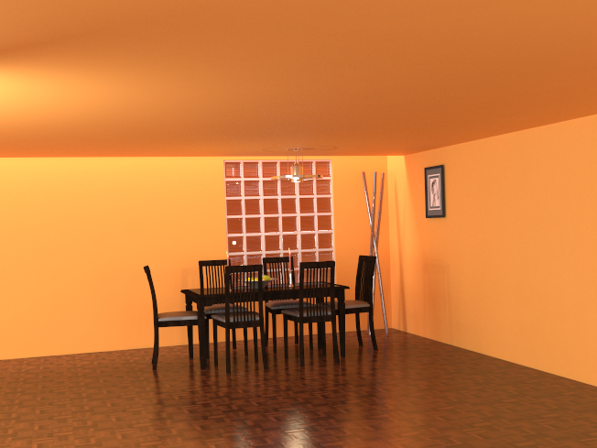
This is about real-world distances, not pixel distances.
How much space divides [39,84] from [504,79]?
201 centimetres

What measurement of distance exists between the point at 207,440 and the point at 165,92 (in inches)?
69.6

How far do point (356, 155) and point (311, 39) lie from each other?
16.0ft

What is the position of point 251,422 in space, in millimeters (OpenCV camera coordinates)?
(-262, 1107, 4500)

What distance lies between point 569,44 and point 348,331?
5.45m

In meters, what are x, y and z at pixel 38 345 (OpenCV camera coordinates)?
(-2.28, 1.08, 7.24)

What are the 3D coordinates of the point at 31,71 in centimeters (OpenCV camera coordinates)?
(-102, -58, 318)

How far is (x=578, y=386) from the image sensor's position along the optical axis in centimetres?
507

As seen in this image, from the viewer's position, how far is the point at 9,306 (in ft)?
23.6

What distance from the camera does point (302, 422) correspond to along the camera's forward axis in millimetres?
4445

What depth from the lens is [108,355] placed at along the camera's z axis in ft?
23.4

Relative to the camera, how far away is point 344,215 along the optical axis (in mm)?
8072

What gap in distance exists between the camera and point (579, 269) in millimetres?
5192

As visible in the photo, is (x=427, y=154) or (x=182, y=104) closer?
(x=182, y=104)

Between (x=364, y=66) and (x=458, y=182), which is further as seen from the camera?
(x=458, y=182)

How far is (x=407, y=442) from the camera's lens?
3945 millimetres

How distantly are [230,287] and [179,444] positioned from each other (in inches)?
98.8

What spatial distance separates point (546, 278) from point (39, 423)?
11.2ft

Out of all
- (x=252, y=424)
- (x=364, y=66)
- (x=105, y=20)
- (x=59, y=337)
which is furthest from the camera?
(x=59, y=337)

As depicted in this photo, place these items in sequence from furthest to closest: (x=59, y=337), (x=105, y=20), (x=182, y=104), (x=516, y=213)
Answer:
(x=59, y=337) → (x=516, y=213) → (x=182, y=104) → (x=105, y=20)

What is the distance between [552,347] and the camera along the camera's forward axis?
5.50 metres

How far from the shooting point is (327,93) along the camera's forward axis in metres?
3.92
